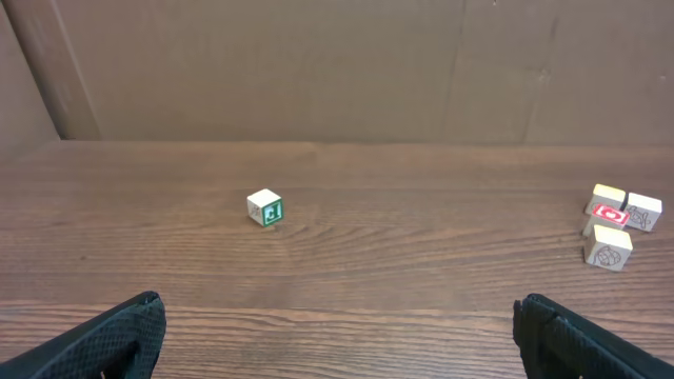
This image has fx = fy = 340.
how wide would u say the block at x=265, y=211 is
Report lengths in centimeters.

4.3 cm

